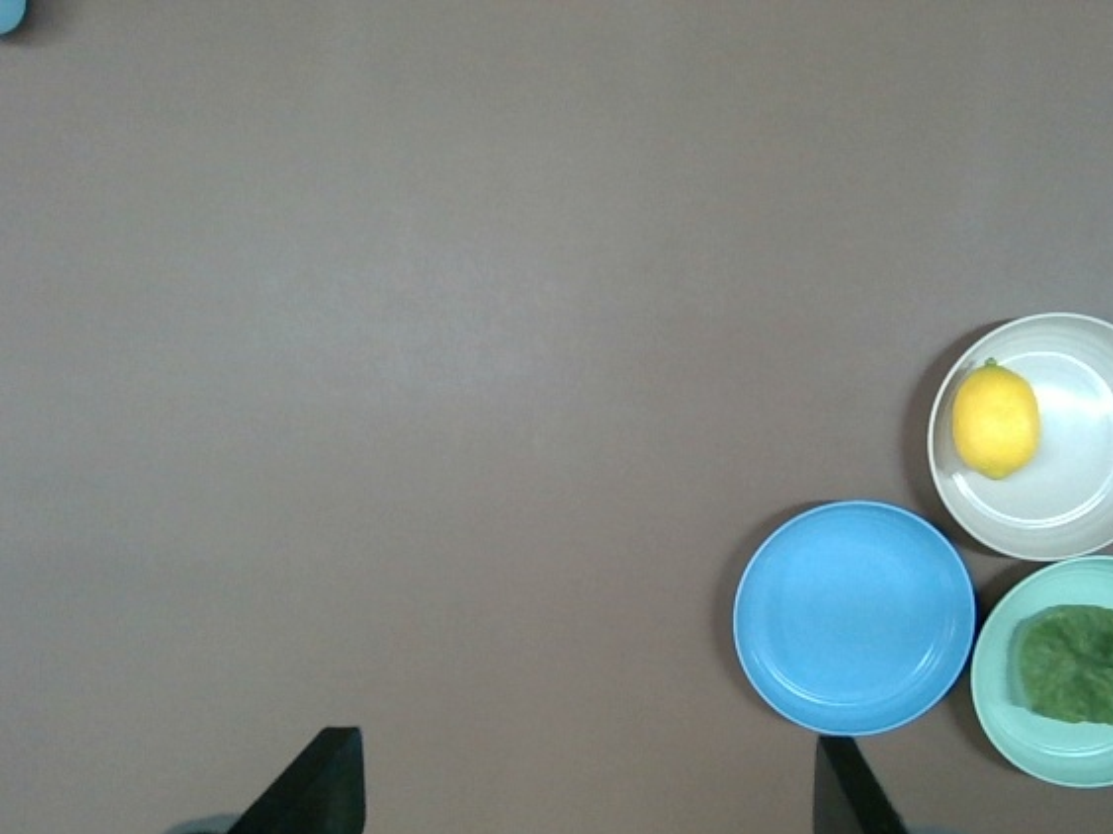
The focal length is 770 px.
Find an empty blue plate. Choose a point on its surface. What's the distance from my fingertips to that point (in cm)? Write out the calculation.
Where the fingertips would meet: pixel (590, 772), depth ≈ 16.4 cm
Empty blue plate: pixel (855, 617), depth ≈ 64.5 cm
Forward = object depth - fingertip depth = 64.5 - 16.4 = 48.1 cm
Right of the fingertips ≈ 19.2 cm
Down from the fingertips ≈ 5.1 cm
Total distance = √(forward² + right² + down²) = √(48.1² + 19.2² + 5.1²) = 52.0 cm
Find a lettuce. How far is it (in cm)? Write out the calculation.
Position in the image: (1082, 665)
Edges: (1099, 723), (1108, 609)
Size in pixels = √((1108 - 1099)² + (723 - 609)²) = 114 px
Actual size ≈ 9.6 cm
Depth = focal length × actual size / size in pixels = 770 × 9.6 / 114 = 64.8 cm
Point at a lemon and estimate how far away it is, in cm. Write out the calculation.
Position in the image: (993, 419)
Edges: (972, 467), (1021, 376)
Size in pixels = √((1021 - 972)² + (467 - 376)²) = 103 px
Actual size ≈ 7.7 cm
Depth = focal length × actual size / size in pixels = 770 × 7.7 / 103 = 57.6 cm
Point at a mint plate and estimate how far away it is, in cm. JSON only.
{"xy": [1094, 763], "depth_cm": 64.4}
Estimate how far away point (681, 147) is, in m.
0.62
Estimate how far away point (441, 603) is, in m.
0.66
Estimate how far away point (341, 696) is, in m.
0.67
